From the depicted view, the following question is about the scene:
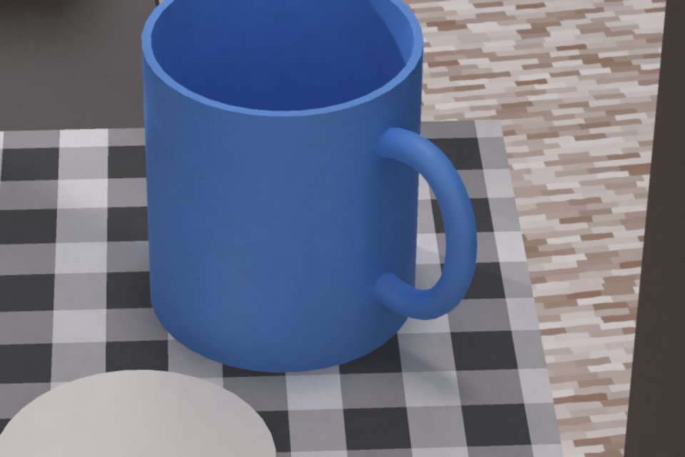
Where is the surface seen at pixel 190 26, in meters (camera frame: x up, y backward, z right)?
(0.068, -0.944, -0.051)

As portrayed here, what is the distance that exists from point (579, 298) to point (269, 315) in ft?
4.45

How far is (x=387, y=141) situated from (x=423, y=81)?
5.338 ft

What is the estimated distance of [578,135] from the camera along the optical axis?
2.45 meters

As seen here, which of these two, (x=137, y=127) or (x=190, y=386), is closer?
(x=190, y=386)

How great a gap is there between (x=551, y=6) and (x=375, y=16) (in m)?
1.70

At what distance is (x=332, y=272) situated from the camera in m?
0.92

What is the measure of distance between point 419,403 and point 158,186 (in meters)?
0.11

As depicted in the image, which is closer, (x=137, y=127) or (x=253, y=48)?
(x=253, y=48)

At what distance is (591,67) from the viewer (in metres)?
2.54

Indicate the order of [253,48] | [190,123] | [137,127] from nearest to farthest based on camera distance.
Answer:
[190,123] → [253,48] → [137,127]

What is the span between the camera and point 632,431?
6.091 ft

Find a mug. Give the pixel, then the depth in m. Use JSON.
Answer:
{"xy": [292, 189], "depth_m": 0.893}

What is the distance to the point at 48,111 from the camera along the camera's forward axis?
106.1 cm

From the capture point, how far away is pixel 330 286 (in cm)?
91.9

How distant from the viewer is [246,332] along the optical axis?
92.8 cm

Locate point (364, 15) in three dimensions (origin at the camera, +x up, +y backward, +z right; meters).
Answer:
(0.071, -0.946, 0.008)

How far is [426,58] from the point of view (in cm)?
254.7
